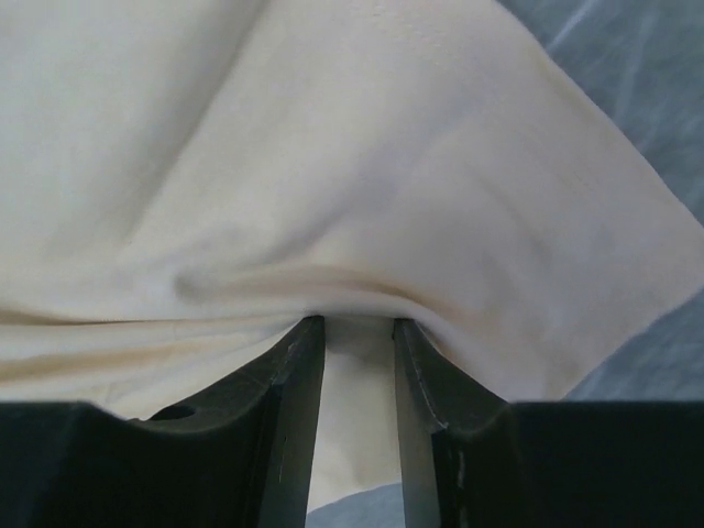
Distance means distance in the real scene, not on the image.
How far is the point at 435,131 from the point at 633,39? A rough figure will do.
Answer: 6 cm
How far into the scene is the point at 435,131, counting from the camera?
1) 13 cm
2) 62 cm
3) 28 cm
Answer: 1
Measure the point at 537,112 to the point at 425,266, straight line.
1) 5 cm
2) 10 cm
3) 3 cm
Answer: 1
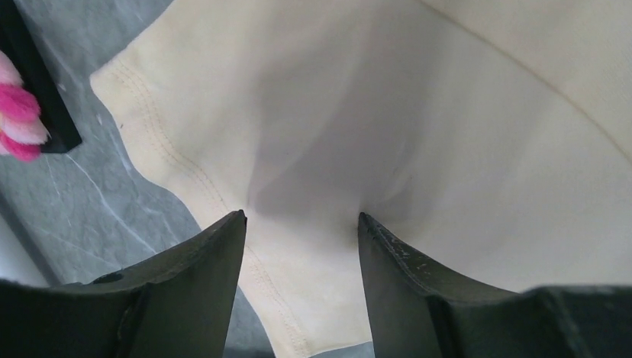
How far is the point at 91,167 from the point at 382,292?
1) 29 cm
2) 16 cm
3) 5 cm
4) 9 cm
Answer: 2
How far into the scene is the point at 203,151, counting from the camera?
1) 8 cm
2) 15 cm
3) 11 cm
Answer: 2
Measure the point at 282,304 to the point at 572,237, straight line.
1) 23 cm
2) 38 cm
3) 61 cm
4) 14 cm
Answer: 4
